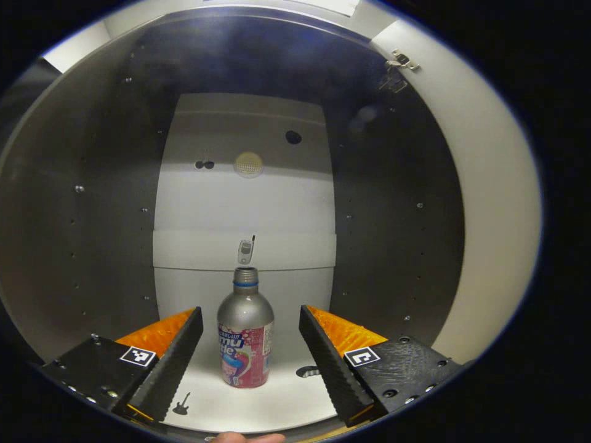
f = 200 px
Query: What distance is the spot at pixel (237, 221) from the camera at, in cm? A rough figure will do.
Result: 32 cm
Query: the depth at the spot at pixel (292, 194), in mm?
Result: 357 mm
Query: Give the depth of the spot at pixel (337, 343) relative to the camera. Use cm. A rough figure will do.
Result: 9 cm
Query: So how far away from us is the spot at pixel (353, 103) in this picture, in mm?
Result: 300 mm
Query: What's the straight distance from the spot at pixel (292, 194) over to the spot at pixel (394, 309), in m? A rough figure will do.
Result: 0.27 m
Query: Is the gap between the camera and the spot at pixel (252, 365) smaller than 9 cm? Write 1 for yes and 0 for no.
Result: 0
